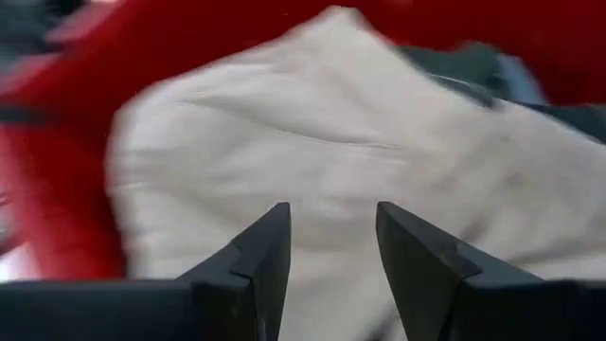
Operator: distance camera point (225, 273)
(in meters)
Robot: 0.060 meters
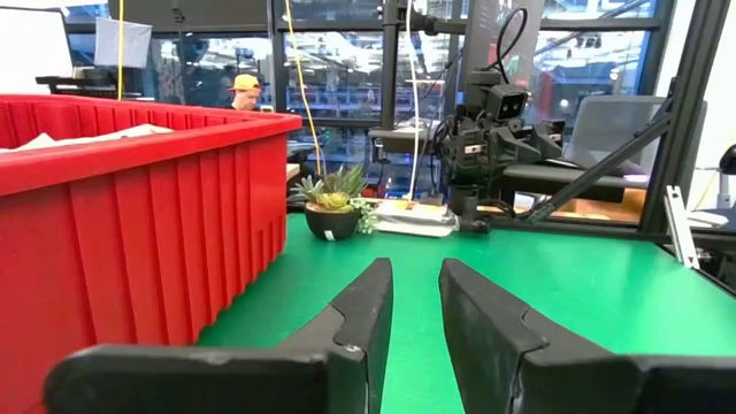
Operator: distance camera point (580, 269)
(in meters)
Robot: 0.573 meters
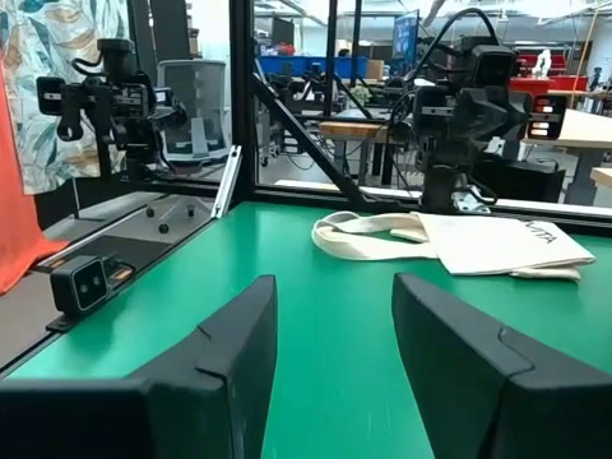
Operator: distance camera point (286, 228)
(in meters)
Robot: 0.687 meters
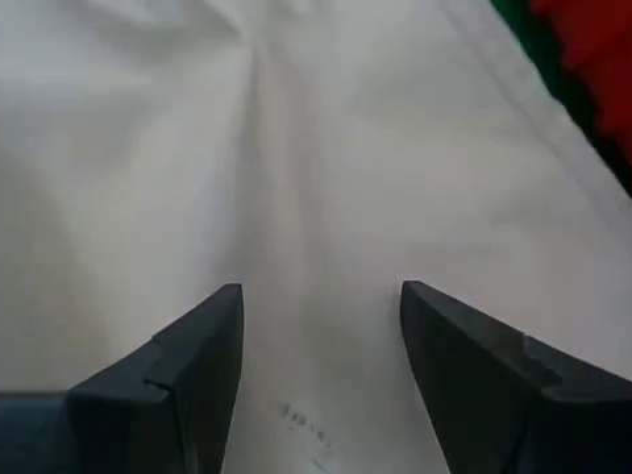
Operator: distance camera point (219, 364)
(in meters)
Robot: 0.078 meters
